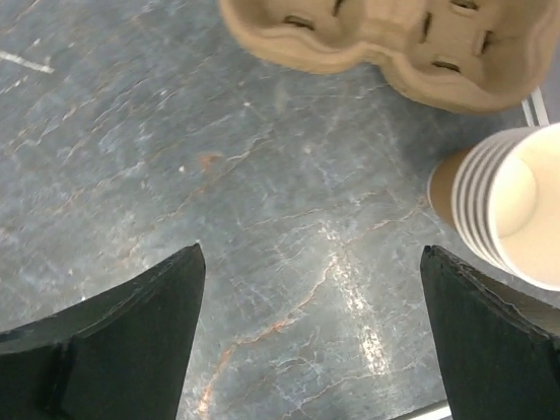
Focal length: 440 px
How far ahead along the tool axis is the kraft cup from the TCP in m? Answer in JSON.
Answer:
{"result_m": 0.118}
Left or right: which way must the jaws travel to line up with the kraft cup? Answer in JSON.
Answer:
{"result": "right"}
